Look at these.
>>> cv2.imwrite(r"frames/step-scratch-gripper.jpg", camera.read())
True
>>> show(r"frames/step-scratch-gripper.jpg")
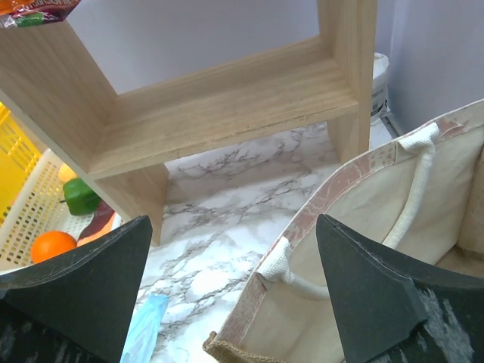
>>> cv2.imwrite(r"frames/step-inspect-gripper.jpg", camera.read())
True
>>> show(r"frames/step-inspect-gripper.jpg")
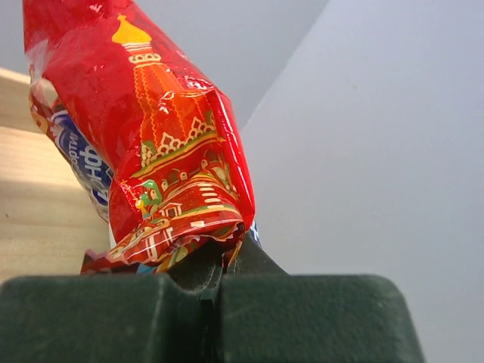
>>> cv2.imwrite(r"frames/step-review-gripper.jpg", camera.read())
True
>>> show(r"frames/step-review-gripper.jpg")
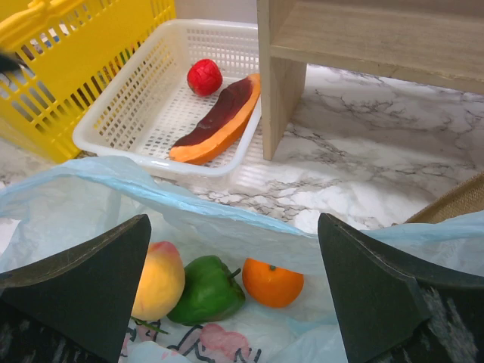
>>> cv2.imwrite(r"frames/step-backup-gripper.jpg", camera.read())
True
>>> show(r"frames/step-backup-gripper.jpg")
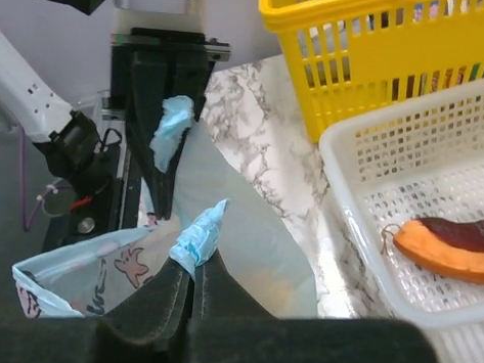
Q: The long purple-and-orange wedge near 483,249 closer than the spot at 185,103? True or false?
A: false
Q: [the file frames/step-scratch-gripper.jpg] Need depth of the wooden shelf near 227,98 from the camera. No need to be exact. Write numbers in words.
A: forty-three centimetres
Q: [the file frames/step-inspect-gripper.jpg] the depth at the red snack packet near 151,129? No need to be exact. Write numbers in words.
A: ten centimetres
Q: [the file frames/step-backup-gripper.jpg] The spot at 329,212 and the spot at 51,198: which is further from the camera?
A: the spot at 51,198
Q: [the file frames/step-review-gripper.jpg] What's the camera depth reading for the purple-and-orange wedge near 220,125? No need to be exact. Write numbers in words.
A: fifty-three centimetres
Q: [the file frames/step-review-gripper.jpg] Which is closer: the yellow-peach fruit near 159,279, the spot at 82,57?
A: the yellow-peach fruit near 159,279
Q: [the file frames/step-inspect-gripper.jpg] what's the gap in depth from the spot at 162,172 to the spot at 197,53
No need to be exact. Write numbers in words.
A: thirty-three centimetres
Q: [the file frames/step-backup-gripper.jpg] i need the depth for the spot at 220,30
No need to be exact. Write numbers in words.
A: eighty centimetres
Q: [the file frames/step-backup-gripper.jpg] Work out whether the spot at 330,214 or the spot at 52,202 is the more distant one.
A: the spot at 52,202
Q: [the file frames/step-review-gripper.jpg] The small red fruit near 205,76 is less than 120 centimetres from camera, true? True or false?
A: true
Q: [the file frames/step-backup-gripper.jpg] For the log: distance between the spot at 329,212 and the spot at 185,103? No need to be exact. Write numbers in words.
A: thirty-four centimetres
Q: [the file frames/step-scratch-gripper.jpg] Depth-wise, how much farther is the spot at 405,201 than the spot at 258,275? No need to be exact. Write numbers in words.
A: eight centimetres
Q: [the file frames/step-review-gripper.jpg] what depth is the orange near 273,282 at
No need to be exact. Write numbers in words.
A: thirty-five centimetres
